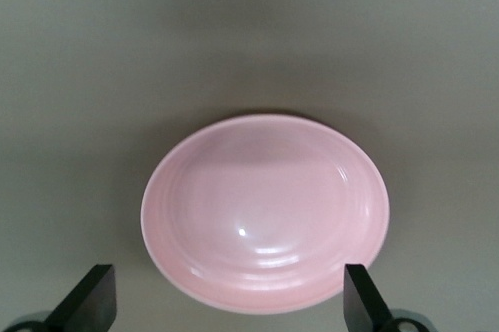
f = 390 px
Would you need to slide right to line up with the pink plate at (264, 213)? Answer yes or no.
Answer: yes
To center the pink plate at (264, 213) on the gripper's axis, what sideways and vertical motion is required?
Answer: right by 1.8 cm, down by 2.7 cm
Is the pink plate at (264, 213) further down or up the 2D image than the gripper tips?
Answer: up
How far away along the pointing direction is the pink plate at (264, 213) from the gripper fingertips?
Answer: 16.5 cm
